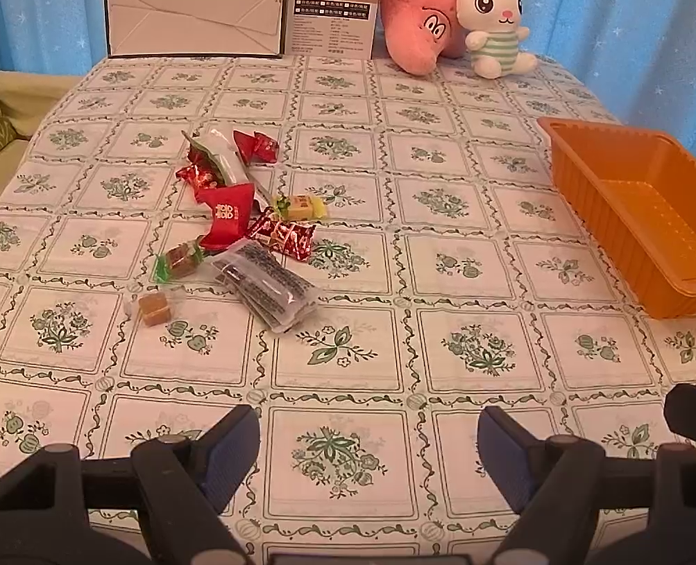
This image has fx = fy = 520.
Query: Report the depth value at the white bunny plush at 492,21.
Result: Looks like 68.2 centimetres.
Query: Report the depth value at the white box at 193,18.
Result: Looks like 66.6 centimetres.
Query: Report the depth value at the spot at 351,548.
Result: Looks like 25.4 centimetres.
